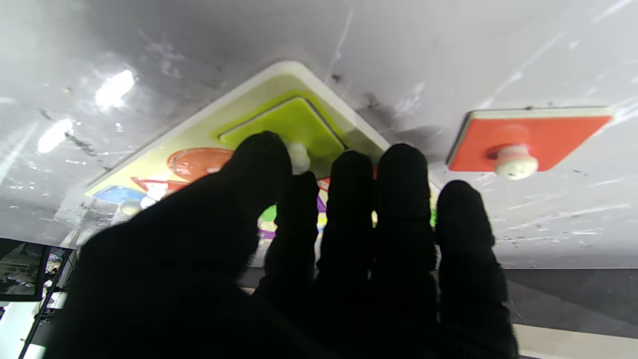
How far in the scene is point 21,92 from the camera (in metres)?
0.103

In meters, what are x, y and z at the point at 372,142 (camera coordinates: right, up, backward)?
(0.020, 0.013, -0.106)

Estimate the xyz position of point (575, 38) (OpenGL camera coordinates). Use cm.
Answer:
(6.2, 3.3, -6.4)

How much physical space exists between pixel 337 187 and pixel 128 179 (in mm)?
138

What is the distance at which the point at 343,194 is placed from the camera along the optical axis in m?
0.107

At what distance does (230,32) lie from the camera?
0.234 ft

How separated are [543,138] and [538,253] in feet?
0.878

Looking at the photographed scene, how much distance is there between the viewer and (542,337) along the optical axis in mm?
374

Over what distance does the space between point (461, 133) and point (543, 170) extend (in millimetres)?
50

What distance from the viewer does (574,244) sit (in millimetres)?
249

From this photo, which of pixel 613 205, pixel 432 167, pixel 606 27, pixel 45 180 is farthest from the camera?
pixel 45 180

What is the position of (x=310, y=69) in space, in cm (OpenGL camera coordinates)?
(-0.3, 3.2, -8.1)

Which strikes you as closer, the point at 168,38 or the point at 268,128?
the point at 168,38

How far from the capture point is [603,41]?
2.53 inches

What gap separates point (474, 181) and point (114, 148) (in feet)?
0.620

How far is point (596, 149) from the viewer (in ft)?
0.351

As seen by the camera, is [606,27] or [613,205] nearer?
[606,27]

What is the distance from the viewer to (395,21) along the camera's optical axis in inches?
2.56

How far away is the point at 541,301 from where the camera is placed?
38.4 cm

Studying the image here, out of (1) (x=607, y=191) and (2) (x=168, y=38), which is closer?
(2) (x=168, y=38)

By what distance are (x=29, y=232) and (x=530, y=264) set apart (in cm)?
77.7

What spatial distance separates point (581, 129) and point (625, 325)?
1.388 ft

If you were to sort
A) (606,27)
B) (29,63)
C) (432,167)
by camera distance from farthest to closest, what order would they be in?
(432,167)
(29,63)
(606,27)
